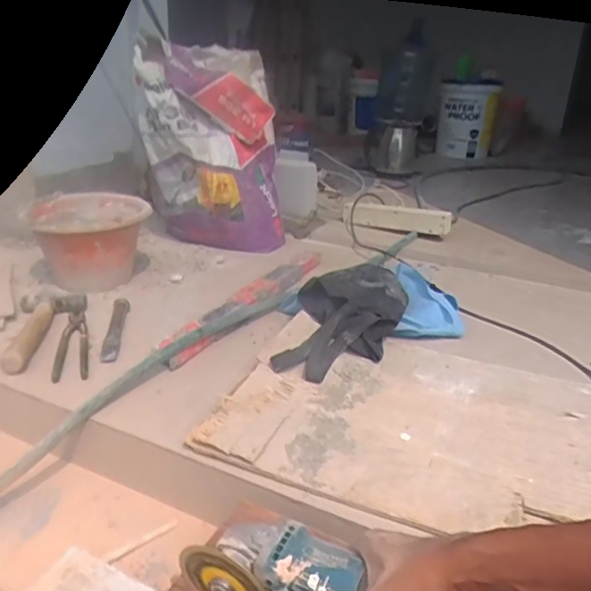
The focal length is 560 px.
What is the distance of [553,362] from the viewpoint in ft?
3.142

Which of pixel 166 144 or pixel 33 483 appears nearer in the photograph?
pixel 33 483

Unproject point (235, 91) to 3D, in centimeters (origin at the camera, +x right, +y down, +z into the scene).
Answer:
(-14.7, -49.9, 136.2)

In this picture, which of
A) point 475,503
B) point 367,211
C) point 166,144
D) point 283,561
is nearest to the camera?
point 283,561

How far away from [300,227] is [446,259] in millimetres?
403

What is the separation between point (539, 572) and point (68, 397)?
653 millimetres

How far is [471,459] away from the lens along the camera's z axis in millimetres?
704

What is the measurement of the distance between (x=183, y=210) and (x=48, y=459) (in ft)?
2.455

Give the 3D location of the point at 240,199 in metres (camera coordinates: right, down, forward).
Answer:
(-0.137, -0.239, 1.386)

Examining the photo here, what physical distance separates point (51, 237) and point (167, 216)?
0.422 meters

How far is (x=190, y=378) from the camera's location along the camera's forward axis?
0.870 meters

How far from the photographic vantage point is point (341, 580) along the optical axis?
48.9cm

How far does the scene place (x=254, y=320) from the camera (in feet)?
3.554

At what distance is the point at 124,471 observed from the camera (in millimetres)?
772

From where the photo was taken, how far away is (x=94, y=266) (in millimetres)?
1157

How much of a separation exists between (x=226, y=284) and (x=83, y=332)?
0.352m

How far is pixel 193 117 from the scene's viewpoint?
133.3cm

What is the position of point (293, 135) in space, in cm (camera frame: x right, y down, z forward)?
(-1.0, -75.2, 261.0)

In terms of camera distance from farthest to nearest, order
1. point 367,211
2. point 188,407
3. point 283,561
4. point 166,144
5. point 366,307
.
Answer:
point 367,211, point 166,144, point 366,307, point 188,407, point 283,561

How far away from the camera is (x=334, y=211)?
1628 millimetres

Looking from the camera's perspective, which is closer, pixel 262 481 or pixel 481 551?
pixel 481 551

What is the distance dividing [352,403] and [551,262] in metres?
0.846

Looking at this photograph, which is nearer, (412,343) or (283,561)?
(283,561)
